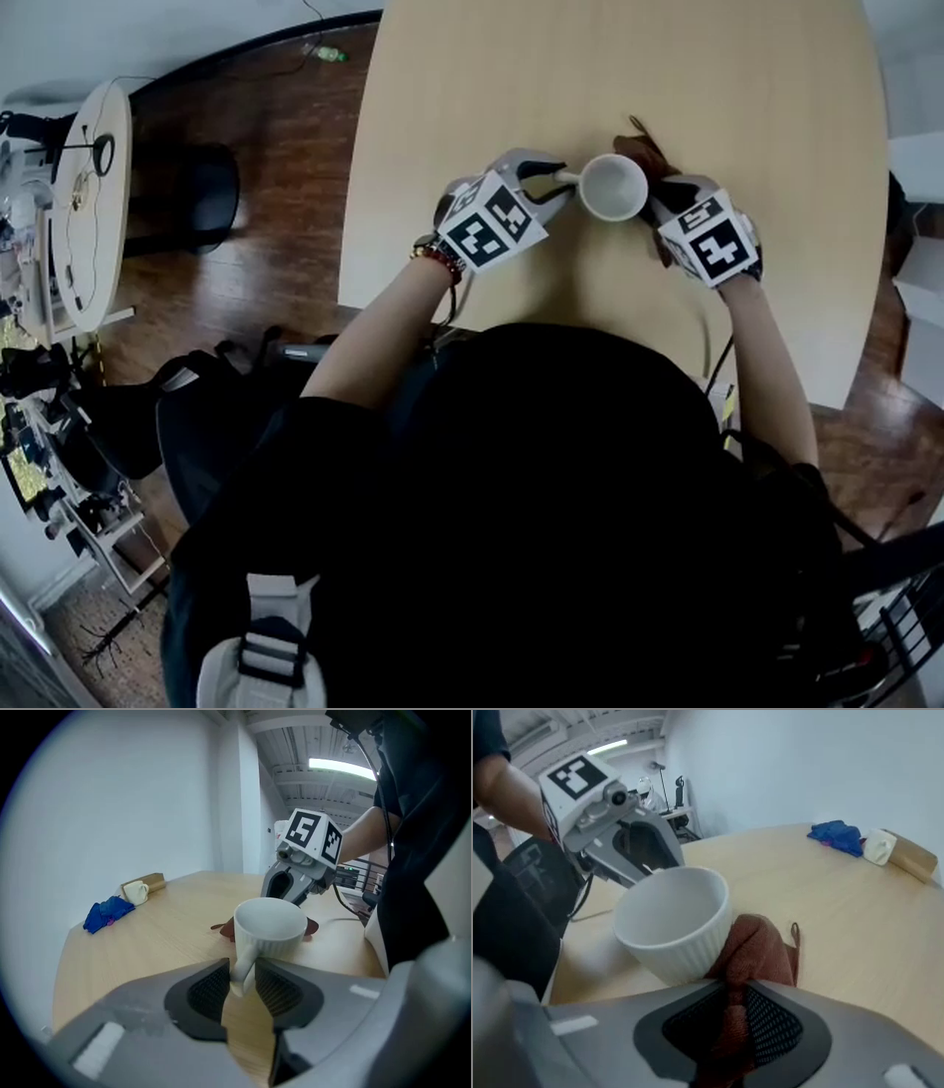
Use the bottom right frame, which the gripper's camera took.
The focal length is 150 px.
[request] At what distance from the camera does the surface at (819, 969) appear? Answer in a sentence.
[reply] From where the picture was taken, the surface at (819, 969) is about 13.0 cm away.
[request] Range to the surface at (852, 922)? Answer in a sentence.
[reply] The distance between the lens and the surface at (852, 922) is 16.3 cm.
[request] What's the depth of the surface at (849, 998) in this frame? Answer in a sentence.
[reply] From the viewpoint of this photo, the surface at (849, 998) is 9.5 cm away.
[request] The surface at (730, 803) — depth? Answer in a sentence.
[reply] Looking through the camera, the surface at (730, 803) is about 147.6 cm away.
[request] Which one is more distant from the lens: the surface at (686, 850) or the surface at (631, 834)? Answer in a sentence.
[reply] Given the surface at (686, 850) and the surface at (631, 834), the farther one from the lens is the surface at (686, 850).
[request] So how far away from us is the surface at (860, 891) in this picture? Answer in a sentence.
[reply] The image puts the surface at (860, 891) at a depth of 20.8 cm.
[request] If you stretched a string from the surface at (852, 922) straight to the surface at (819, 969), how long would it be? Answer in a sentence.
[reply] The distance separating the surface at (852, 922) and the surface at (819, 969) is roughly 10.7 cm.
